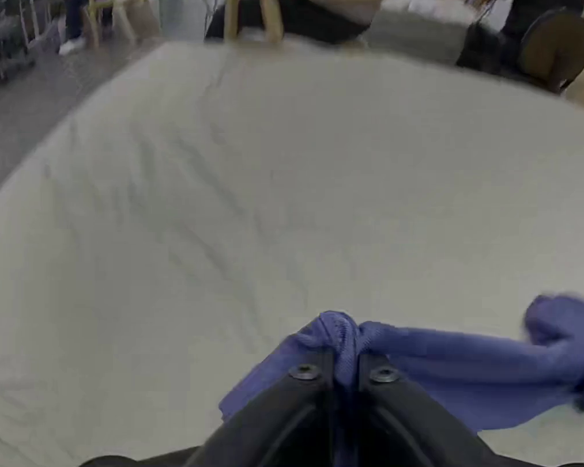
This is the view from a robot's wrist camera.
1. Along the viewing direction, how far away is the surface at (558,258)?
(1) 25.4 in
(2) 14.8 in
2
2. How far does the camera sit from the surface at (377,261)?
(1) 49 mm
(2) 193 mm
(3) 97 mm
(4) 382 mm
4
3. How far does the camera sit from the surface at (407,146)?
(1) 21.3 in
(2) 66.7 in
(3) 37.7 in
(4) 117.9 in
1
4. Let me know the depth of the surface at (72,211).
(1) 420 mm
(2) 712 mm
1
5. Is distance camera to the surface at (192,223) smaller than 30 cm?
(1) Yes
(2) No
2
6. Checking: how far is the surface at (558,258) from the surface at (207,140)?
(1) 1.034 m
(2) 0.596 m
2
